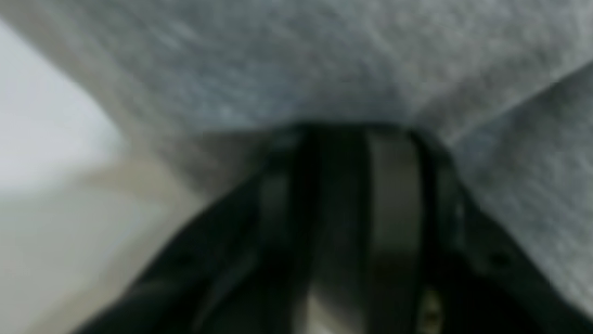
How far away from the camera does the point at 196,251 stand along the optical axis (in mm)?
87

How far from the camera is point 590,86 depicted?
11.7cm

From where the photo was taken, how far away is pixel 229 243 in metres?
0.089

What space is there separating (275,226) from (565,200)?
64 mm

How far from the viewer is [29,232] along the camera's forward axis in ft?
0.347

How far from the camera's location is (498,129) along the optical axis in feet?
0.385

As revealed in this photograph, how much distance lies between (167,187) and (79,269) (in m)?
0.021

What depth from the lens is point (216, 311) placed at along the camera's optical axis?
0.079 m

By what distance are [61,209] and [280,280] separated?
0.044 meters

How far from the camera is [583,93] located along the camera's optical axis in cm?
11.7

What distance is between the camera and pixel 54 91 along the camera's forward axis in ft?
0.352

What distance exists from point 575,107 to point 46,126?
0.101 meters

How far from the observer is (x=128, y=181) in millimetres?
109

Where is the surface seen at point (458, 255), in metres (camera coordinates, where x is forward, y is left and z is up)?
(0.083, -0.024, -0.013)

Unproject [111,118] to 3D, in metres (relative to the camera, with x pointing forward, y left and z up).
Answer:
(0.108, 0.032, 0.008)

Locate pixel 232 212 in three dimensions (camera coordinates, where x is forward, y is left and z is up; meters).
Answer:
(0.093, 0.010, -0.007)
